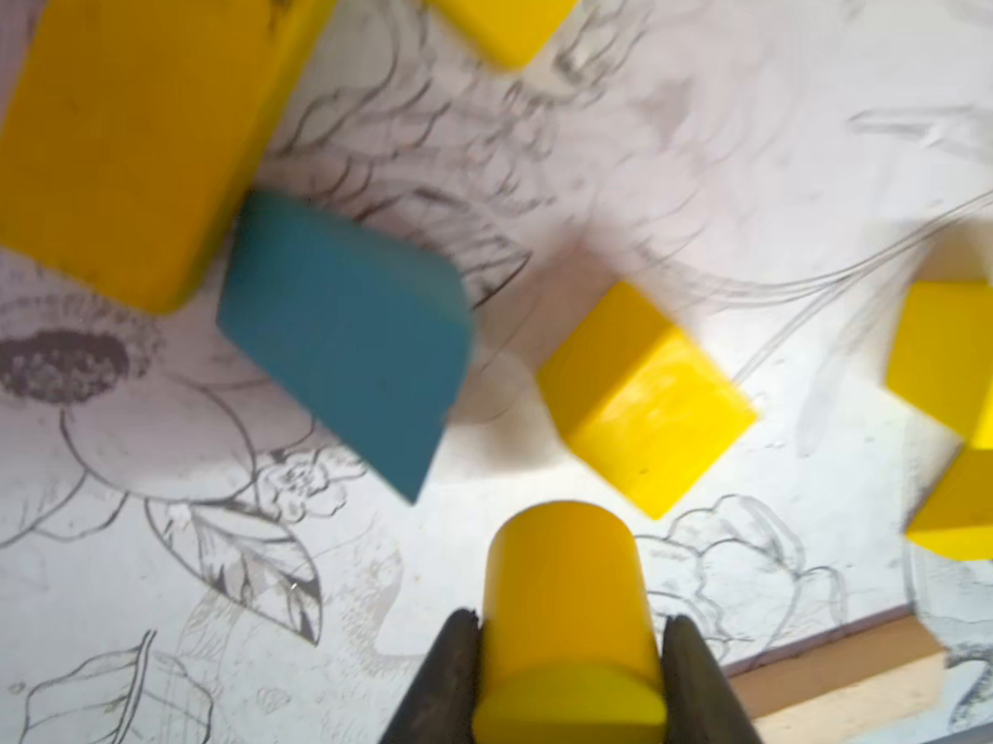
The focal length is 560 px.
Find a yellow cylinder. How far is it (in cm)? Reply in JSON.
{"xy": [569, 718], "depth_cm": 7.8}
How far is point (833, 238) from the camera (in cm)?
13.6
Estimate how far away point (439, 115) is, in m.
0.11
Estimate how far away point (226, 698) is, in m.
0.14
